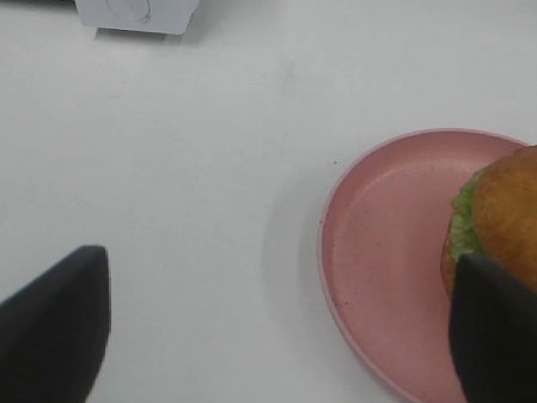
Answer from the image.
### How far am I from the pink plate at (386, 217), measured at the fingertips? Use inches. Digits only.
11.4

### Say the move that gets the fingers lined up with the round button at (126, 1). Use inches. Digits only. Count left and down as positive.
4.8, 0.0

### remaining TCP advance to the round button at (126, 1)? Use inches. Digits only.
15.4

